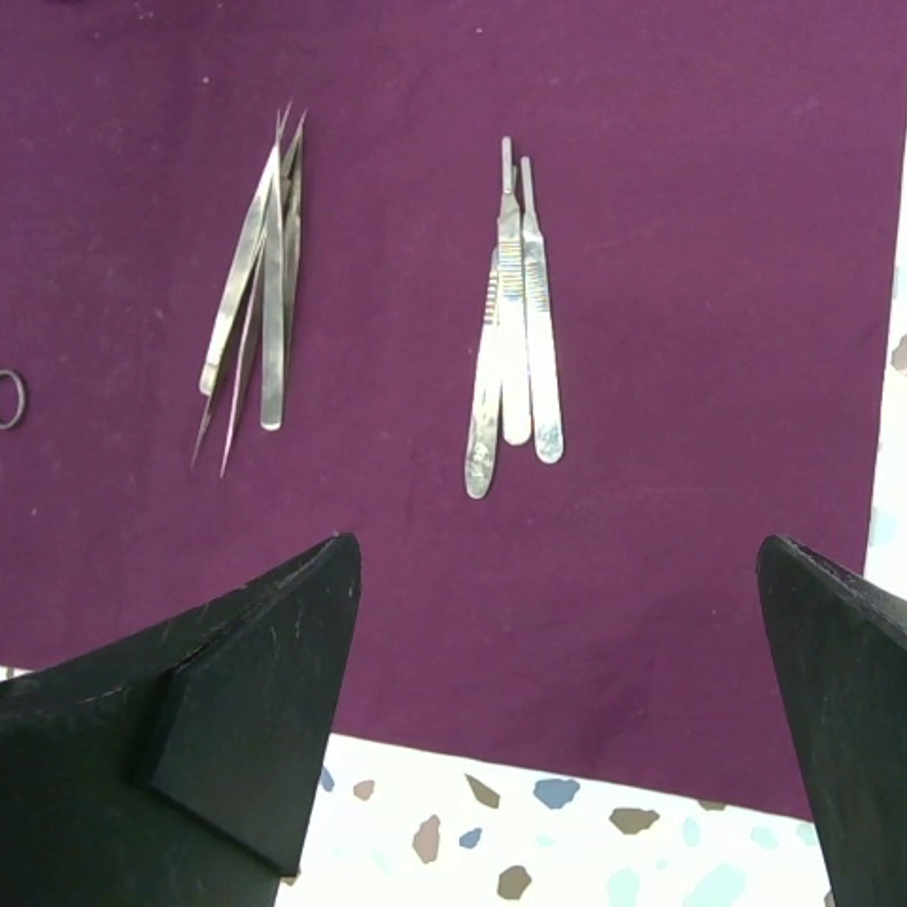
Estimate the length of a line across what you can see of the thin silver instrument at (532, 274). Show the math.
Actual size ≈ 12.5 cm
Edges: (521, 159), (551, 462)
Apparent size = √((551 − 521)² + (462 − 159)²) = 304 px
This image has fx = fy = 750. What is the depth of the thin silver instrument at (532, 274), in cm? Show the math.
Depth = focal length × actual size ÷ apparent size = 750 × 12.5 ÷ 304 = 30.8 cm
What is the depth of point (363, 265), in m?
0.317
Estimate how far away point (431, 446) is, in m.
0.310
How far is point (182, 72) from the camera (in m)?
0.337
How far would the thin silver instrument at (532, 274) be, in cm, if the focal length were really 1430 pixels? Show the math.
Depth = focal length × actual size ÷ apparent size = 1430 × 12.5 ÷ 304 = 58.8 cm
